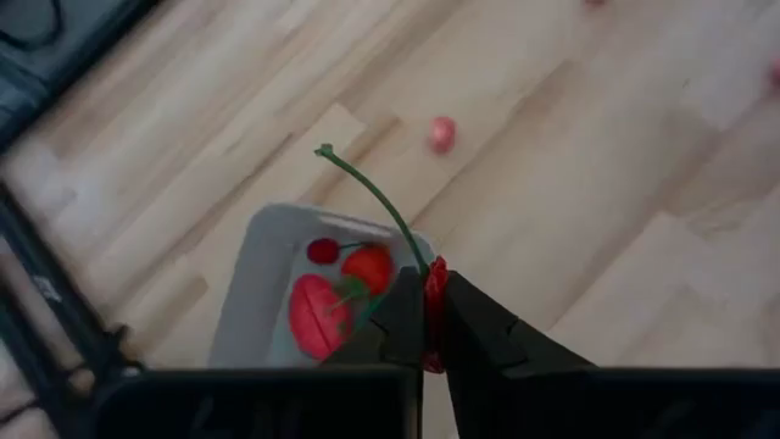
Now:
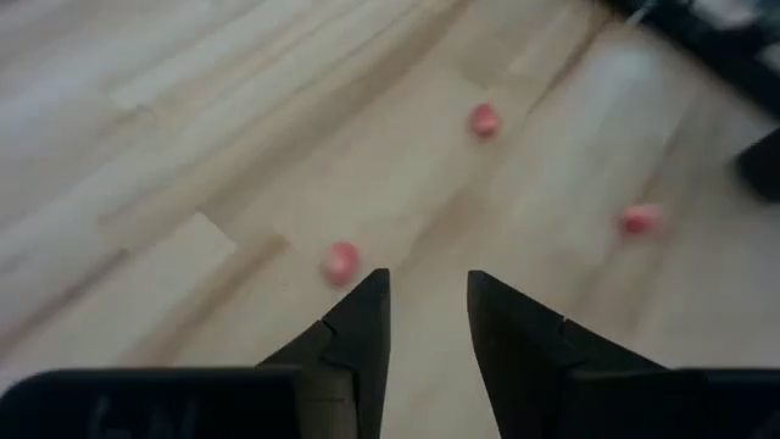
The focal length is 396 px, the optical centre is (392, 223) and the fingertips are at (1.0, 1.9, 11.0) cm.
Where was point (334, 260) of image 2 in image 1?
[435, 131]
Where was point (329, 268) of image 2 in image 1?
[432, 138]
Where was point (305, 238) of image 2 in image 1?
[415, 115]
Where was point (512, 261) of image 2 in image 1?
[612, 127]
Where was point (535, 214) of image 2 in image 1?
[648, 78]
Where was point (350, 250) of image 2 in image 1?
[449, 123]
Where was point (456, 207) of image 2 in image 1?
[557, 80]
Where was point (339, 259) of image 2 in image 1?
[439, 130]
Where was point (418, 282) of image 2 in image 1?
[511, 148]
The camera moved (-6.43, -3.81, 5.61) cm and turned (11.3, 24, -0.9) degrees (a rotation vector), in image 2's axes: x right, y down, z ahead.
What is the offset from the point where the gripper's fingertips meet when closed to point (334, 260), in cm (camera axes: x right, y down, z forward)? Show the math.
In image 1: (435, 131)
Lens distortion: small
With the camera's turn undone = (435, 131) rotated by (-11.3, -24, 0.9) degrees = (266, 209)
Shift in x = 266 − 334 = -68 px
Pixels from centre = 266 − 392 = -126 px
Depth = (focal length × move right − pixels from centre × move ahead) / shift = (396 × (-6.43) − (-126) × 5.61) / (-68) = (-2546.28 − (-706.86)) / (-68) = -1839.42 / (-68) = 27.1 cm
Right of the camera = (x − centre x) × depth / focal length = (334 − 392) × 27.1 / 396 = -4.0 cm
Down from the camera = (y − centre y) × depth / focal length = (260 − 223) × 27.1 / 396 = 2.5 cm
Offset = (right, down, depth) − fingertips = (-4.0, 2.5, 27.1) − (1.0, 1.9, 11.0) = (-5.0, 0.6, 16.1) cm
Between the fingers? no
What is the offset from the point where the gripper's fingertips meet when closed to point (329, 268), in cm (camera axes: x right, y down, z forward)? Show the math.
In image 1: (432, 138)
Lens distortion: small
With the camera's turn undone = (432, 138) rotated by (-11.3, -24, 0.9) degrees = (263, 216)
Shift in x = 263 − 329 = -66 px
Pixels from centre = 263 − 392 = -129 px
Depth = (focal length × move right − pixels from centre × move ahead) / shift = (396 × (-6.43) − (-129) × 5.61) / (-66) = (-2546.28 − (-723.69)) / (-66) = -1822.59 / (-66) = 27.6 cm
Right of the camera = (x − centre x) × depth / focal length = (329 − 392) × 27.6 / 396 = -4.4 cm
Down from the camera = (y − centre y) × depth / focal length = (268 − 223) × 27.6 / 396 = 3.1 cm
Offset = (right, down, depth) − fingertips = (-4.4, 3.1, 27.6) − (1.0, 1.9, 11.0) = (-5.4, 1.2, 16.6) cm
Between the fingers? no
